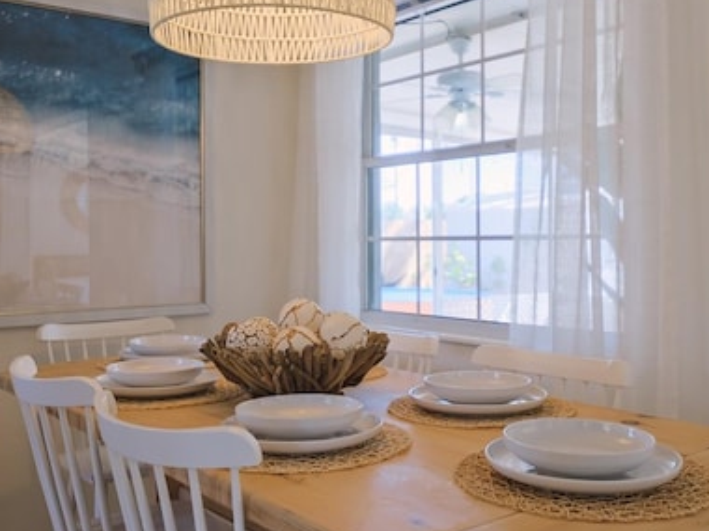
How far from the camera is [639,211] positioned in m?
2.05

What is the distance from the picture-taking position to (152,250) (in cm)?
306

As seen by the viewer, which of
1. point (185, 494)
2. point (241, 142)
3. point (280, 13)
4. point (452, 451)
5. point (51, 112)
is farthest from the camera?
point (241, 142)

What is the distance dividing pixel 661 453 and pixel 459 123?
190 cm

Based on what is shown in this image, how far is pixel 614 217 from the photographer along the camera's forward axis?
2.11 metres

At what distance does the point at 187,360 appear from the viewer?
2040 mm

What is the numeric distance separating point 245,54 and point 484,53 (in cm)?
110

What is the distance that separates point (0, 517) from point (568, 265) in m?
2.12

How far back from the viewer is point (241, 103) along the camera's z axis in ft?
10.8

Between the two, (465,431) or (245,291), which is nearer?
(465,431)

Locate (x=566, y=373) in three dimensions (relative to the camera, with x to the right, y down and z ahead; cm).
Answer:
(52, 26, 185)

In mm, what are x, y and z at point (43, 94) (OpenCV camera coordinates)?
(-1114, -618, 2784)

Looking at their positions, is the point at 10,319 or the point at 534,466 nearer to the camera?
the point at 534,466

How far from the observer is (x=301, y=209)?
336cm

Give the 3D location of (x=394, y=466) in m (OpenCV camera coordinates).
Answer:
(0.07, 0.33, 1.24)

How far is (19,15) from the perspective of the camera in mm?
2735

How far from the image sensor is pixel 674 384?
78.3 inches

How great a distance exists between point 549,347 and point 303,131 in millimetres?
1617

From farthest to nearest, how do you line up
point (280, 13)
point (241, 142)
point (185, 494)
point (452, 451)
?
point (241, 142)
point (185, 494)
point (280, 13)
point (452, 451)

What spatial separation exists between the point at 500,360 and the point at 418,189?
1232mm

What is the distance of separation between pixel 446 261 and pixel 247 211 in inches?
36.4

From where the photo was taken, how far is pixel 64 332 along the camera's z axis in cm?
252

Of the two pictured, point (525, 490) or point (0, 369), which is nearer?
point (525, 490)
